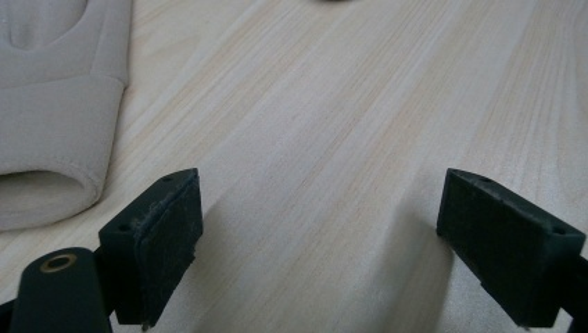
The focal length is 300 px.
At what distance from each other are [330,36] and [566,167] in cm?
11.5

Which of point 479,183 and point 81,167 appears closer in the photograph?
point 479,183

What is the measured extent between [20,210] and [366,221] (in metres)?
0.123

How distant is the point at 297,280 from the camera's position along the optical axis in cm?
9.9

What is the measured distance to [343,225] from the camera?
0.352ft

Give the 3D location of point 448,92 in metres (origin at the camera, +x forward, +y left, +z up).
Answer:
(0.135, -0.069, 0.033)

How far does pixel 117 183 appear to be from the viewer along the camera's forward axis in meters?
0.113

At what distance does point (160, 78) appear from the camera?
0.449ft

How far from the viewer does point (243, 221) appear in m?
0.108

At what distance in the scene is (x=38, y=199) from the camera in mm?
107

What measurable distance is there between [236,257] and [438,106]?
105mm

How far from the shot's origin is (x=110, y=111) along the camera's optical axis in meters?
0.121

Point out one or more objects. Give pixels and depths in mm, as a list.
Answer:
- glove cuff [54, 131]: 108 mm

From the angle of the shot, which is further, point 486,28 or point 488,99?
point 486,28

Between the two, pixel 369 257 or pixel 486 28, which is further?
pixel 486 28

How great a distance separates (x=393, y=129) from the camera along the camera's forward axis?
0.412 feet

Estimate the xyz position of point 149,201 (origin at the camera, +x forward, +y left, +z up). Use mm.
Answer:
(70, 34, -8)

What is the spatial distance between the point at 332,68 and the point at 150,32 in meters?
0.093
